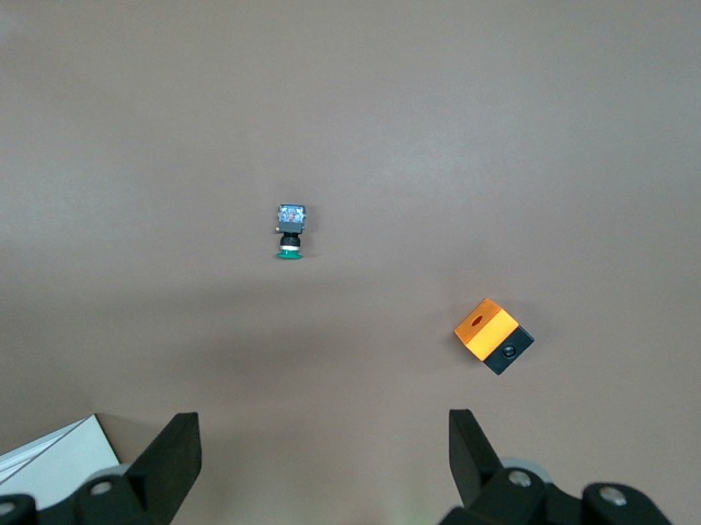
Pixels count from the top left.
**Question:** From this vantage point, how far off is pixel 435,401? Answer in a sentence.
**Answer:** I'd estimate 26 inches.

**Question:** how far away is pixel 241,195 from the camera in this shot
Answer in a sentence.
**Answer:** The camera is 25 inches from pixel 241,195.

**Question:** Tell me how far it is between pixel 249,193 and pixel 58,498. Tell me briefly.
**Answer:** Straight line: 19 inches.

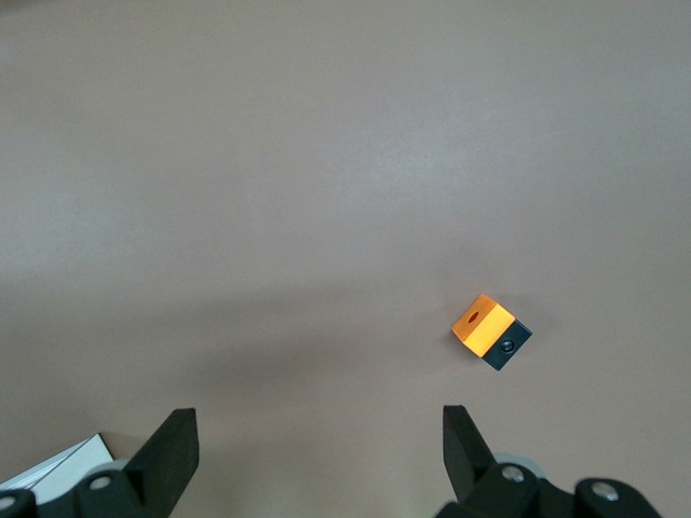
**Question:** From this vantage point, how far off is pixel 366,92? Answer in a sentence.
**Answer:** I'd estimate 24 inches.

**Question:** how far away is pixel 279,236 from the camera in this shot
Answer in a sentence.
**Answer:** The camera is 25 inches from pixel 279,236.

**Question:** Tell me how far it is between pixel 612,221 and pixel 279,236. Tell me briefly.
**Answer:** Straight line: 20 inches.

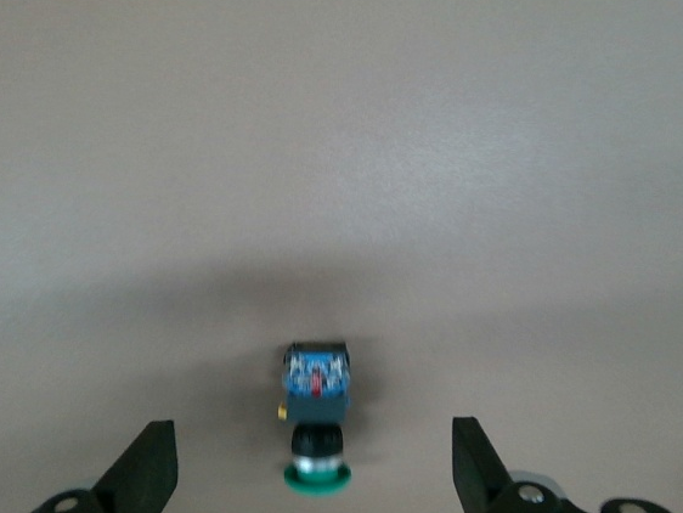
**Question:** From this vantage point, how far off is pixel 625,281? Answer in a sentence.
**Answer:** I'd estimate 11 inches.

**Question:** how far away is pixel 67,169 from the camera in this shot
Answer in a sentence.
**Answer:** The camera is 11 inches from pixel 67,169.

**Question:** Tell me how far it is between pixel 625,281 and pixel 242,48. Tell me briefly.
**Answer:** Straight line: 10 inches.

